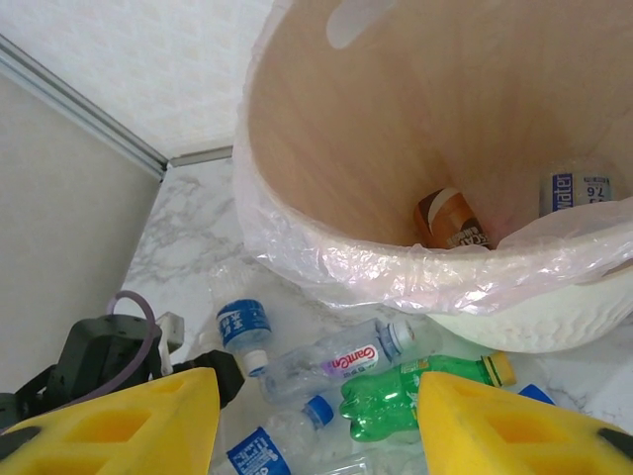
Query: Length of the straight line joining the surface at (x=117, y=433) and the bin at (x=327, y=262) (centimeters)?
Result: 10.9
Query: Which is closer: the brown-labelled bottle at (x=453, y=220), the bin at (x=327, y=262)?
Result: bin
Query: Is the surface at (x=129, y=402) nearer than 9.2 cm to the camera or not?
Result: Yes
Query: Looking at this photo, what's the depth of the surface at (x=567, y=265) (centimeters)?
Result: 12.5
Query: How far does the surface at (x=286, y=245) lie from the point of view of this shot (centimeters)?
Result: 18.7
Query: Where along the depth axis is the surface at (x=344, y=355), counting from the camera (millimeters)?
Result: 406
